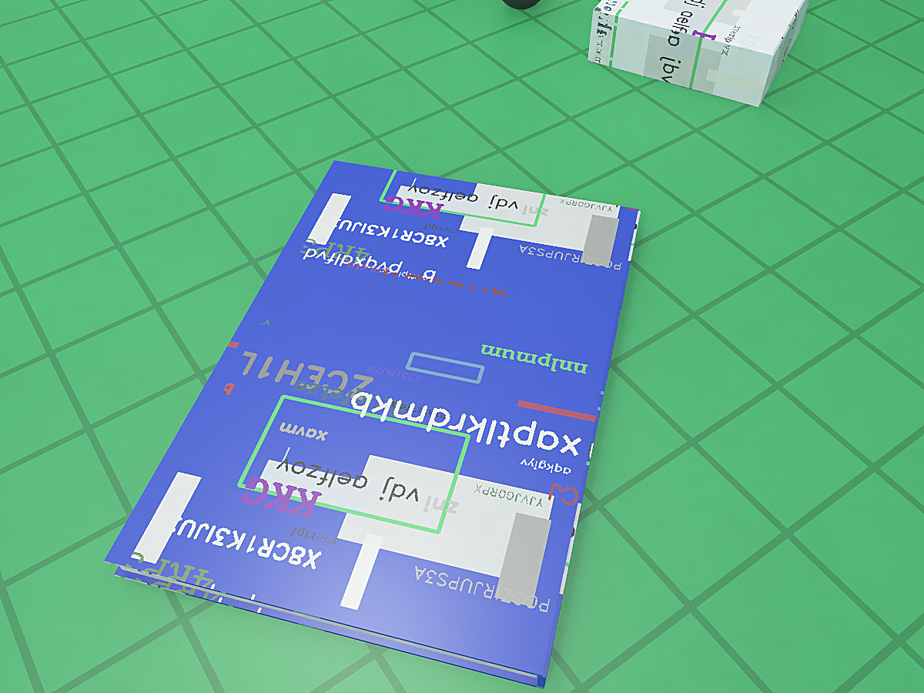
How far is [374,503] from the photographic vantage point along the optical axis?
25.6 cm

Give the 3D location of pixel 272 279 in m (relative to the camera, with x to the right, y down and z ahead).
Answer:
(-0.070, -0.025, 0.317)

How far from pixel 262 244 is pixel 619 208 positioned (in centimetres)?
14.2

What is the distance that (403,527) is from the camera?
0.823 ft

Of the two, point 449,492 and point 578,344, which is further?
point 578,344

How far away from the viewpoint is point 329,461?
26.6cm

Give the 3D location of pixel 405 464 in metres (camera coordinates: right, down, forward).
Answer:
(-0.017, 0.036, 0.265)

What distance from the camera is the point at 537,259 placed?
0.321 metres

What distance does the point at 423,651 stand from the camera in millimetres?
236

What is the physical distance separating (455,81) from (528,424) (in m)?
0.209

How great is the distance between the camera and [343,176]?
35.4 centimetres

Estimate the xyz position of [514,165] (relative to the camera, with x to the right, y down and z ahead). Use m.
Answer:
(0.023, -0.079, 0.373)

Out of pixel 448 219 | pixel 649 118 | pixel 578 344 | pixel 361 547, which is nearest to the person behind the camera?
pixel 361 547

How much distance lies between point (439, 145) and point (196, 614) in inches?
8.87

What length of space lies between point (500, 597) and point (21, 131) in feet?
1.028

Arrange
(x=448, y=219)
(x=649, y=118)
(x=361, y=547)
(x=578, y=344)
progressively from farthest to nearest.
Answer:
(x=649, y=118)
(x=448, y=219)
(x=578, y=344)
(x=361, y=547)

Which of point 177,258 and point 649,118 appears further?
point 649,118

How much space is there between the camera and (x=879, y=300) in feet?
1.045

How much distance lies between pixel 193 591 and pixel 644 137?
26.5cm

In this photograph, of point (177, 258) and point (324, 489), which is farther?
point (177, 258)

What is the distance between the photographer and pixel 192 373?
302mm

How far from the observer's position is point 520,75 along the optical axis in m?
0.417

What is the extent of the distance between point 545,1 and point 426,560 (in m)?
0.333
